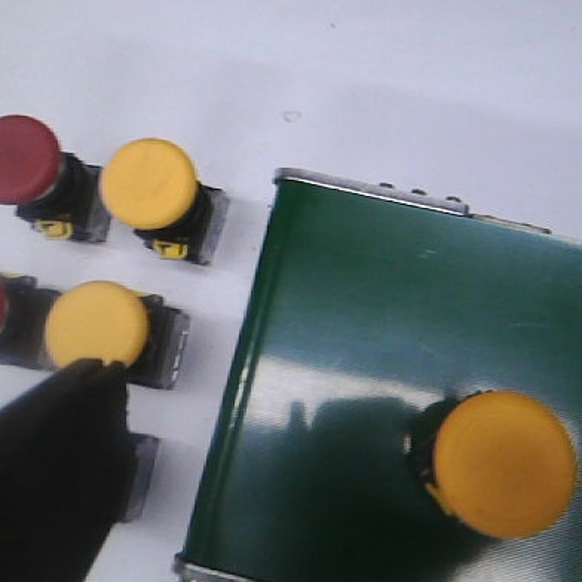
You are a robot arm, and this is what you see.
If the camera may only move in a straight line, which of the yellow button at (505, 459) or the red button at (14, 156) is the shorter trip to bump? Format: JSON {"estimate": "the yellow button"}
Suppose the red button at (14, 156) is to be moved into the yellow button at (505, 459)'s column of the photo. Is the needed shift toward the right? Format: JSON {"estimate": "yes"}
If a sheet slid horizontally across the camera's lens and covered the red button at (14, 156) before the yellow button at (505, 459), which side did it come in from, left or right? Format: JSON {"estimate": "left"}
Suppose scene points in front of the lens get negative z values. Which object's z is the maximum of the two, the red button at (14, 156) or the yellow button at (505, 459)? Format: JSON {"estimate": "the yellow button"}
Suppose the image is mirrored top-to-bottom; is the red button at (14, 156) then positioned higher in it than the yellow button at (505, 459)? Format: JSON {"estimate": "no"}
